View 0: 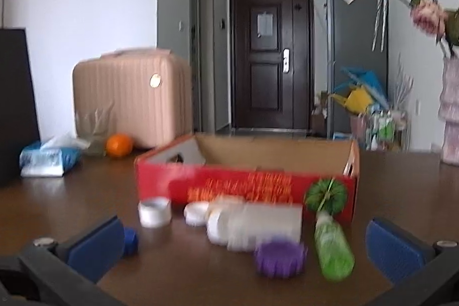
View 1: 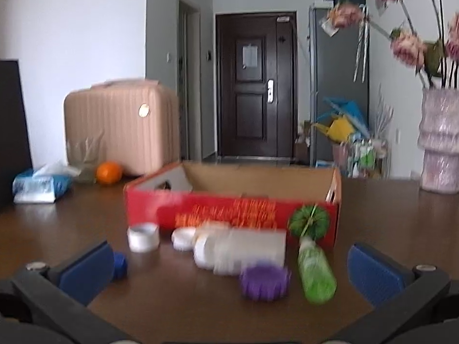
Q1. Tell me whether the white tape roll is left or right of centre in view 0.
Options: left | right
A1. left

